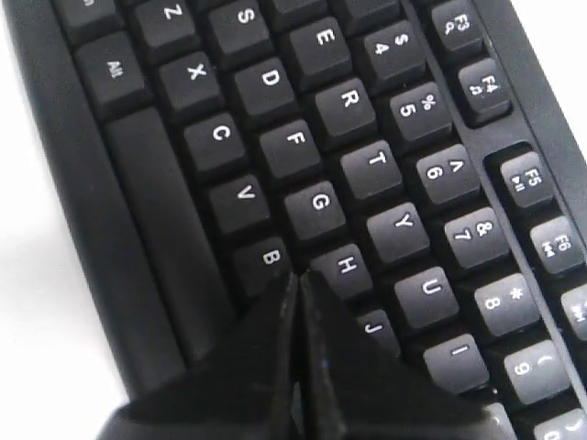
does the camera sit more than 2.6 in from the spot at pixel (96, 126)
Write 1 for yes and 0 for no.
1
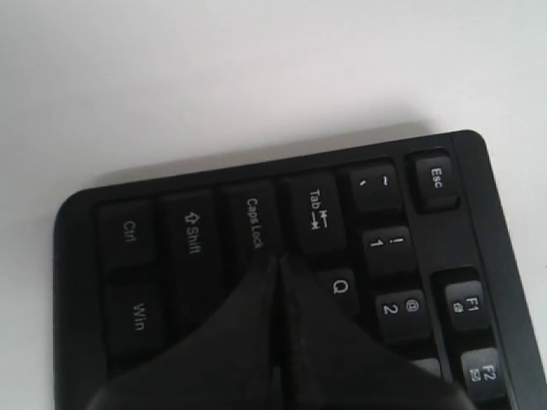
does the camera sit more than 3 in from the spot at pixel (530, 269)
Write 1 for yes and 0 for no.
1
